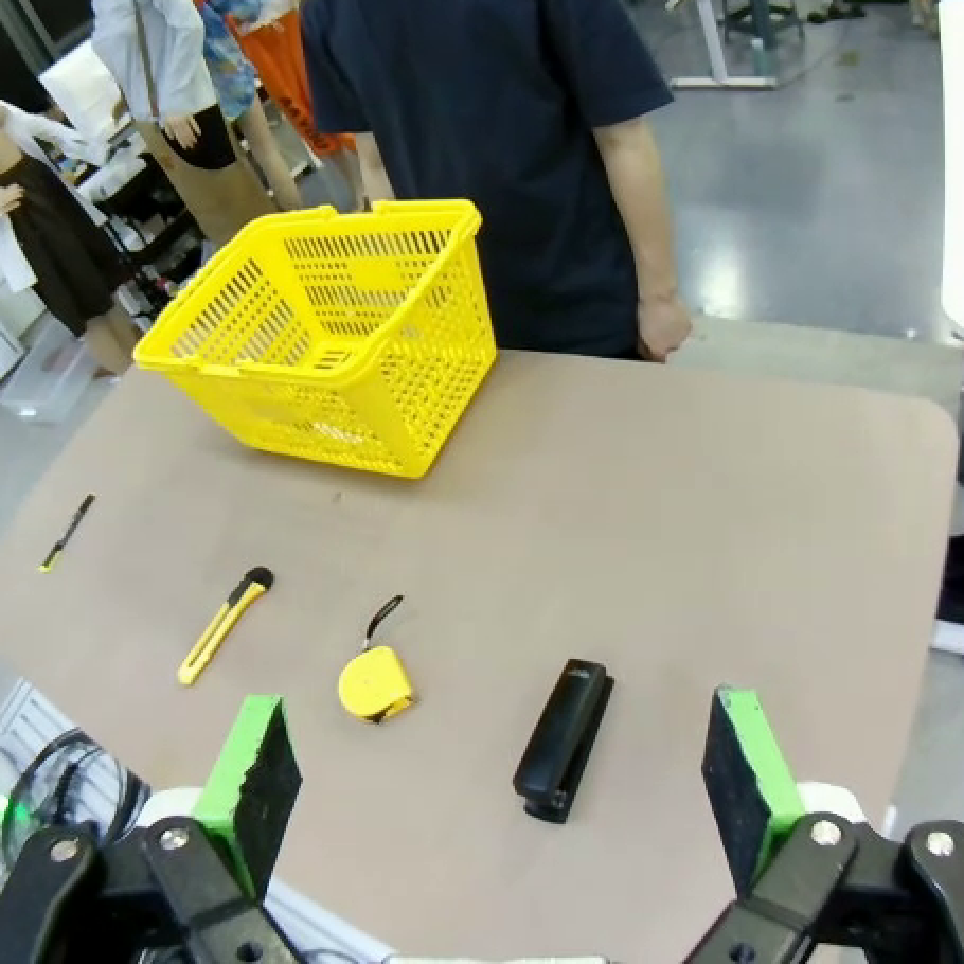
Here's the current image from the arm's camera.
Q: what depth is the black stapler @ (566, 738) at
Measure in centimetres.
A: It's about 51.9 centimetres away.
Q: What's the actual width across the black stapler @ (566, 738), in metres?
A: 0.043 metres
